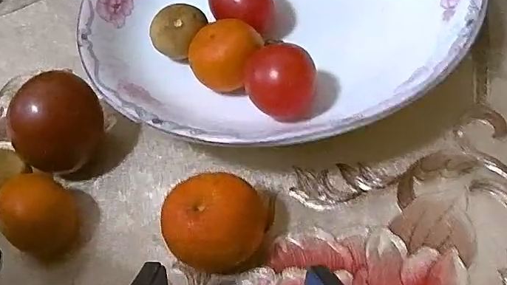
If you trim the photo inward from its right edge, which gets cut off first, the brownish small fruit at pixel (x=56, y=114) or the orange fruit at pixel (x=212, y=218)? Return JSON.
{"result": "the orange fruit"}
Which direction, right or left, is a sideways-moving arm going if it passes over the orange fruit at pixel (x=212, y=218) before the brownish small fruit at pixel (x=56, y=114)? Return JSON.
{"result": "left"}
